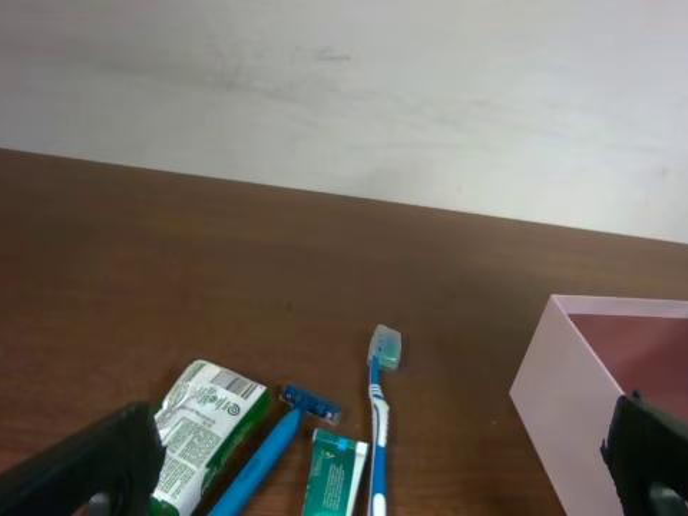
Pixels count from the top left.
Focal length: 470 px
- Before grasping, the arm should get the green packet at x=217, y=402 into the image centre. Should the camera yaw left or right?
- Left.
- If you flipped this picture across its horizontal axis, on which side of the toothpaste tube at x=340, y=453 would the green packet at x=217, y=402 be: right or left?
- Left.
